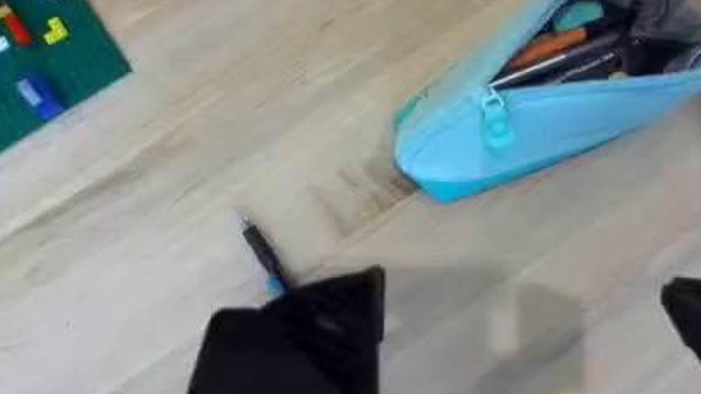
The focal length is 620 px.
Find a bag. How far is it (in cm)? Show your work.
Location: (595, 93)
Edges: (511, 17), (595, 147)
Span in pixels = √((595 − 511)² + (147 − 17)²) = 155 px
Physical span ≈ 10.3 cm
Depth = focal length × physical span ÷ span in pixels = 620 × 10.3 ÷ 155 = 41.2 cm
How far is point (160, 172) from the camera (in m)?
0.46
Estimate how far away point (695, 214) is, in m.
0.47
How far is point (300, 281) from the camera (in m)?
0.45
